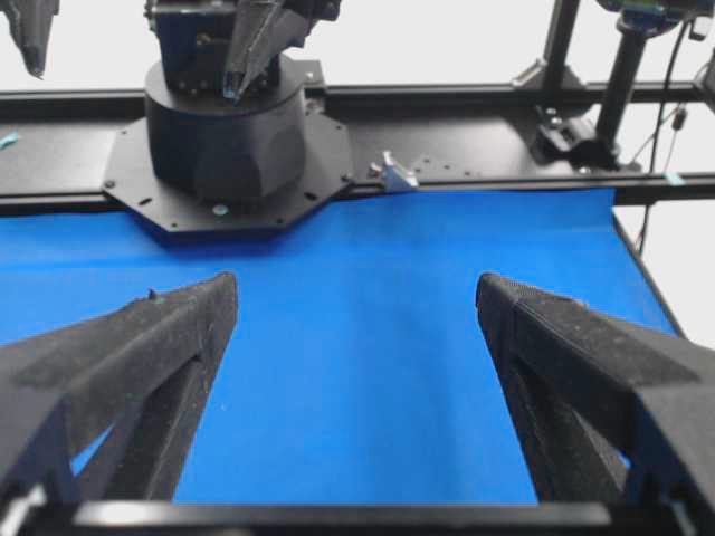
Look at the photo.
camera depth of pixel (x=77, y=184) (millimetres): 609
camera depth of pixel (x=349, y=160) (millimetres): 601
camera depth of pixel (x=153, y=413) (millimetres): 136
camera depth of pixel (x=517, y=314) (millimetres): 135
